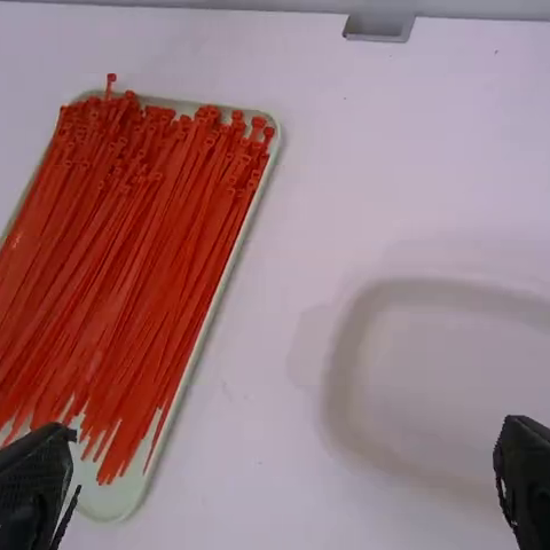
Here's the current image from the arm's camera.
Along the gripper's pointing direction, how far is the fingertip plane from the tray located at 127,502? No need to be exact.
Roughly 17cm
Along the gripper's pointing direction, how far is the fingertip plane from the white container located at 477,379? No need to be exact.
Roughly 18cm
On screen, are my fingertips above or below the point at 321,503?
Above
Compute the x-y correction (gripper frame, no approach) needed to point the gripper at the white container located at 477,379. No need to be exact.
Right 13cm / down 12cm
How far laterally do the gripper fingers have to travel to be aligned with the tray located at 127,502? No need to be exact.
Left 12cm
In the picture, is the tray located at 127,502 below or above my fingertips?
Below
